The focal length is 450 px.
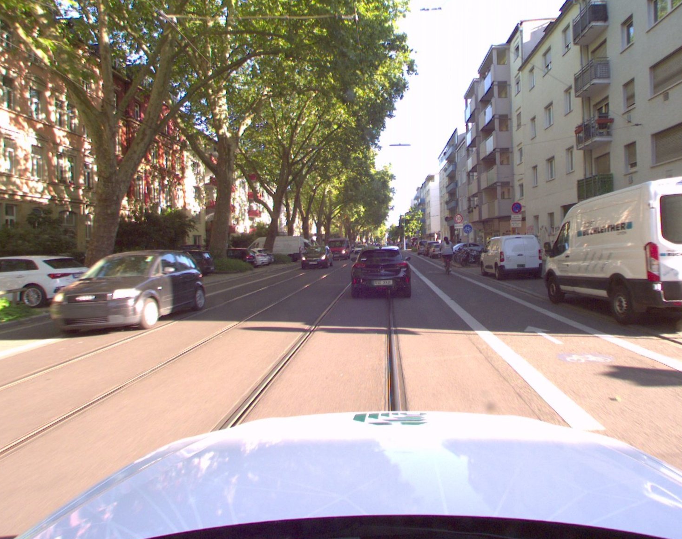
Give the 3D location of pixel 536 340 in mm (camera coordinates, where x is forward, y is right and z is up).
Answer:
(6721, 3019, -1064)

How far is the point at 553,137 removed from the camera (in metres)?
26.4

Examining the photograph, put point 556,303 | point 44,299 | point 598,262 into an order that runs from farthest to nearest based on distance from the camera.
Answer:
1. point 44,299
2. point 556,303
3. point 598,262

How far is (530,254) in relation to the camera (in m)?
17.4

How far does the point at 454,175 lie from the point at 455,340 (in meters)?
69.5

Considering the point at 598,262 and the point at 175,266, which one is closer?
the point at 598,262

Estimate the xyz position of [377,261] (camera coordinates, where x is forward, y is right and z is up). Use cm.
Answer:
(1217, 106, 24)

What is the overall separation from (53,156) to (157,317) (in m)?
26.2

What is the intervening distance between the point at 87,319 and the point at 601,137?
21063 millimetres

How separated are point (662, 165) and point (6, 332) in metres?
20.7

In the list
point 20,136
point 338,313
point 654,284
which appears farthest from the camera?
point 20,136

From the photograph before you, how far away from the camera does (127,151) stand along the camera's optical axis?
17140mm

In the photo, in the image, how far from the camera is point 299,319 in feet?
31.3

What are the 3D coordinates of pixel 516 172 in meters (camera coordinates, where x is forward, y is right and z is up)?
(34.99, 14.40, 7.79)

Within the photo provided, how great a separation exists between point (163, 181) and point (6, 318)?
118 feet

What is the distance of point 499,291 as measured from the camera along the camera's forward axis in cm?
1348

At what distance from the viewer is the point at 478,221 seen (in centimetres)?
4776

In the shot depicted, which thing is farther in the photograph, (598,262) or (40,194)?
(40,194)

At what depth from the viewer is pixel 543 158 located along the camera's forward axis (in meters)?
28.3

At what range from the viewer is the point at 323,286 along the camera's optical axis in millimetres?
16243

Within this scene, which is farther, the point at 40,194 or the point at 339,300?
the point at 40,194

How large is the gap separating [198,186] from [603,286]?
165ft

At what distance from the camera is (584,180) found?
2123 cm
